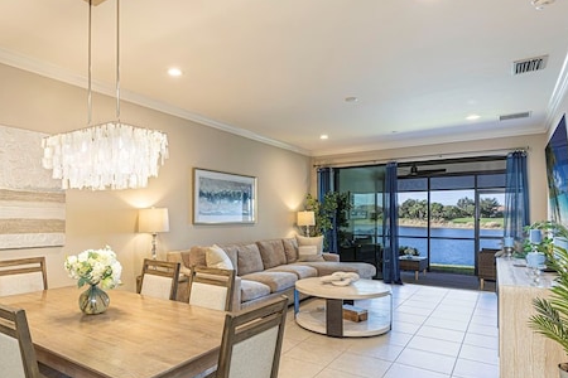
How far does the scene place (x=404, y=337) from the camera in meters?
4.17

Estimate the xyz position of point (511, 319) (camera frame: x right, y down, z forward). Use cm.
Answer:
(173, 102, 298)

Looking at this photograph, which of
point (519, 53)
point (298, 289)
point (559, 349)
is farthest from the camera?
point (298, 289)

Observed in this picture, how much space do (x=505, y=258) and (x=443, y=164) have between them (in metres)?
3.05

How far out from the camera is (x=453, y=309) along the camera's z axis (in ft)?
18.1

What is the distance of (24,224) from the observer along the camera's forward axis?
3.07 metres

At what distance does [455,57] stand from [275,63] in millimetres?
1629

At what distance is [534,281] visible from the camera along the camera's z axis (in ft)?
10.4

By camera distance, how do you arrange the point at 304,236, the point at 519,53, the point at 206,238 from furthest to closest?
the point at 304,236
the point at 206,238
the point at 519,53

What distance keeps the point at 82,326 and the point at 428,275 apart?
317 inches

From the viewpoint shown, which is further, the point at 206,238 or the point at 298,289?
the point at 206,238

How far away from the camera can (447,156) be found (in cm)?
718

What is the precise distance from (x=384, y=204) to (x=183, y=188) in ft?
14.0

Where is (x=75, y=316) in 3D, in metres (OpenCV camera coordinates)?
(-1.27, 0.78, 2.03)

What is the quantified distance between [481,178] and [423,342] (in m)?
5.02

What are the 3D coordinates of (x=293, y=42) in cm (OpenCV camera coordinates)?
(6, -121, 316)

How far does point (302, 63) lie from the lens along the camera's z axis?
11.8ft

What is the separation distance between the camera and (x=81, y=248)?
3536 mm

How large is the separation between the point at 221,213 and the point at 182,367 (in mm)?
4156

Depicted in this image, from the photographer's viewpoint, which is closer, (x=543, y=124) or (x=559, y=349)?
(x=559, y=349)

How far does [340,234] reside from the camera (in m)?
8.08

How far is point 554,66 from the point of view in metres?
3.97

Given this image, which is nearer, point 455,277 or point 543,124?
point 543,124
